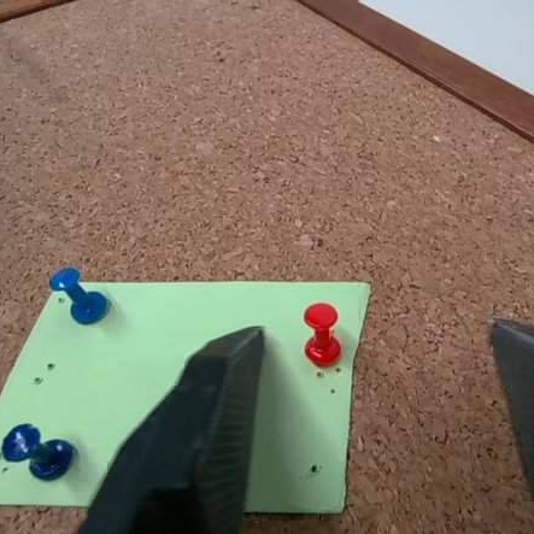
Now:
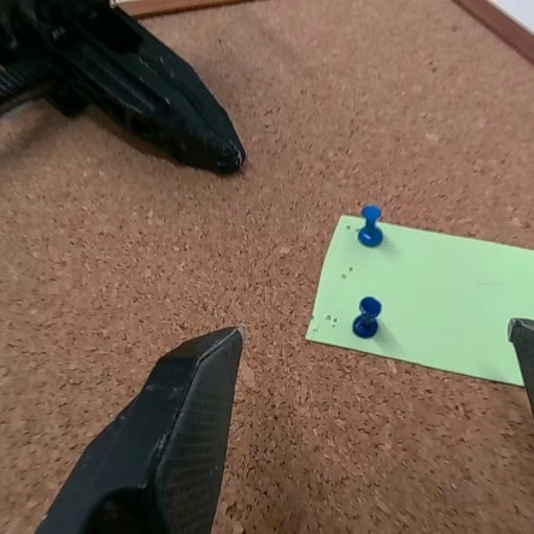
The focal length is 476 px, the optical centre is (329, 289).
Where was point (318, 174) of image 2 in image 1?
[39, 228]
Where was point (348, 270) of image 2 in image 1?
[47, 369]
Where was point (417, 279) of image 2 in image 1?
[149, 359]
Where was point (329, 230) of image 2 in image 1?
[36, 310]
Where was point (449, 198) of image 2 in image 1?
[215, 225]
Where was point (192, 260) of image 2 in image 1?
out of view
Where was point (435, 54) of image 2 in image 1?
[225, 42]
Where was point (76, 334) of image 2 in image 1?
out of view
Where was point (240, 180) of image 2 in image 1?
out of view
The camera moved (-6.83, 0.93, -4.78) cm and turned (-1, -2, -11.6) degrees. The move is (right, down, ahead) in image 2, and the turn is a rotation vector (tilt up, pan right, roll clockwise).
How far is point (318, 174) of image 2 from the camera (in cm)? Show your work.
In image 1: (39, 228)
Lens distortion: small
Corrected for the turn = (39, 228) rotated by (1, 2, 11.6) degrees = (79, 166)
Shift in x = 79 - 318 = -239 px
Pixels from centre = 79 - 329 = -250 px
Depth = (focal length * move right - pixels from centre * move ahead) / shift = (476 * (-6.83) - (-250) * (-4.78)) / (-239) = (-3251.08 - 1195) / (-239) = -4446.08 / (-239) = 18.6 cm
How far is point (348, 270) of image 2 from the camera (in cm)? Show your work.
In image 1: (47, 369)
Lens distortion: small
Corrected for the turn = (47, 369) rotated by (1, 2, 11.6) degrees = (60, 304)
Shift in x = 60 - 348 = -288 px
Pixels from centre = 60 - 329 = -269 px
Depth = (focal length * move right - pixels from centre * move ahead) / shift = (476 * (-6.83) - (-269) * (-4.78)) / (-288) = (-3251.08 - 1285.82) / (-288) = -4536.9 / (-288) = 15.8 cm
